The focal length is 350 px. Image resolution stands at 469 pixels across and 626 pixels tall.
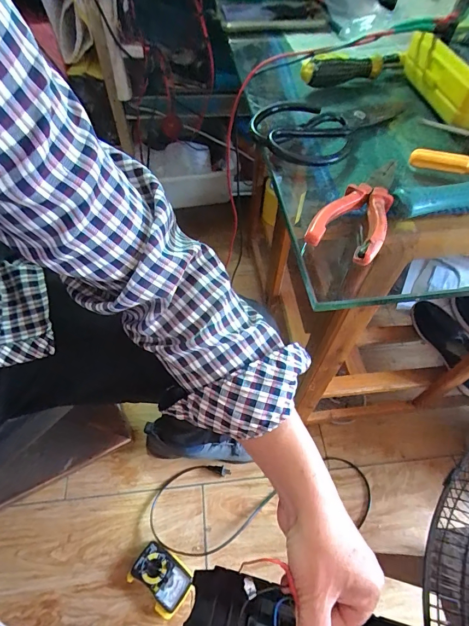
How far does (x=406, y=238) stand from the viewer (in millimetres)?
289

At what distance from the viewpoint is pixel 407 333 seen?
0.776m

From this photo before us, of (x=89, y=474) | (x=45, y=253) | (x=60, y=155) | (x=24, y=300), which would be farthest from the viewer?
(x=89, y=474)

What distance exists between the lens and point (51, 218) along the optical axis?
0.233 m

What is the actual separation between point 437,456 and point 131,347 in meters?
0.764

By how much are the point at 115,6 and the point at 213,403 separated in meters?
0.655

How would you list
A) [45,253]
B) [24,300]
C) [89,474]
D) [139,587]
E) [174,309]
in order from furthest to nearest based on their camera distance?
[89,474], [139,587], [24,300], [174,309], [45,253]

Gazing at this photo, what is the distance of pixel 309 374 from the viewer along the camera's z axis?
0.565 m

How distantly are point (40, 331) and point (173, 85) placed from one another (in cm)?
57.5

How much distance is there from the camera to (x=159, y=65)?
69.2 centimetres

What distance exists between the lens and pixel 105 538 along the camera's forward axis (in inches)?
27.48

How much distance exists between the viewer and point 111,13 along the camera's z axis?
57.4 centimetres

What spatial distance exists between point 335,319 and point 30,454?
69.6 centimetres

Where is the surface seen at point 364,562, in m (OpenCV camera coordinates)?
(0.108, 0.207, 0.289)

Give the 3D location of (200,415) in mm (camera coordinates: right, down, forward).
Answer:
(-32, 96, 325)

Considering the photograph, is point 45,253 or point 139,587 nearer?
point 45,253

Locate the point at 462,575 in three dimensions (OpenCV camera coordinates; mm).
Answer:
(259, 298, 396)

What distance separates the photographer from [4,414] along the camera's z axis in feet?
1.376

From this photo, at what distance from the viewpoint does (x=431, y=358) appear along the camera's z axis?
3.175 ft

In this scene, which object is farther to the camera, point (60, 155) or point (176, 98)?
point (176, 98)

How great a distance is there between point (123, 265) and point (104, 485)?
65.3cm

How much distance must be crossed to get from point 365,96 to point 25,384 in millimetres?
514

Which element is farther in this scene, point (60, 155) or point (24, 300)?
point (24, 300)
